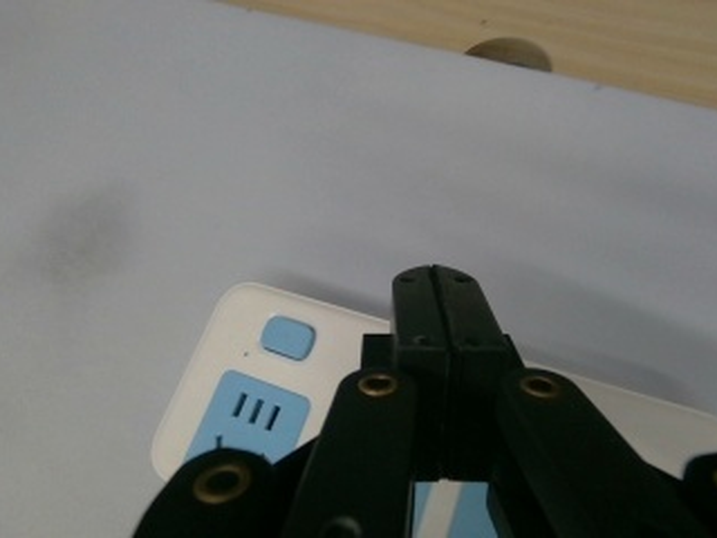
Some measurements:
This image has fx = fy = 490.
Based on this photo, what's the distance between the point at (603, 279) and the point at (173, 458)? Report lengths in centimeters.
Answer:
15.9 cm.
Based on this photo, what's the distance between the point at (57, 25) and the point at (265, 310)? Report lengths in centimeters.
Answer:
29.2 cm.
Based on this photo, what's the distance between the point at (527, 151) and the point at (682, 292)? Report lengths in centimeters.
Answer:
8.0 cm.
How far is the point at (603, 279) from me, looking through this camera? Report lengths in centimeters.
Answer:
17.2 cm.
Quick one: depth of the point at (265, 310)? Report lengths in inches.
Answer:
6.7 in.
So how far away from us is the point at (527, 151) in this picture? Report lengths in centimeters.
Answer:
20.0 cm.
